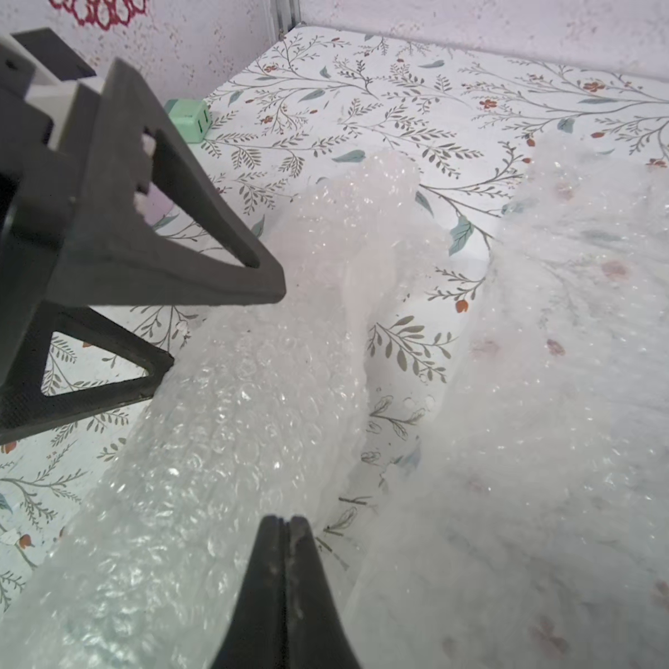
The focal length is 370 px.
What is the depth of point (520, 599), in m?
0.17
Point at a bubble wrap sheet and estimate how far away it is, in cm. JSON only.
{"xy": [604, 521], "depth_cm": 18.1}
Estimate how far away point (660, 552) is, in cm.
17.2
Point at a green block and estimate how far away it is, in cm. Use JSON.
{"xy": [191, 117], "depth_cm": 39.1}
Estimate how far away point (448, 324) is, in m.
0.25
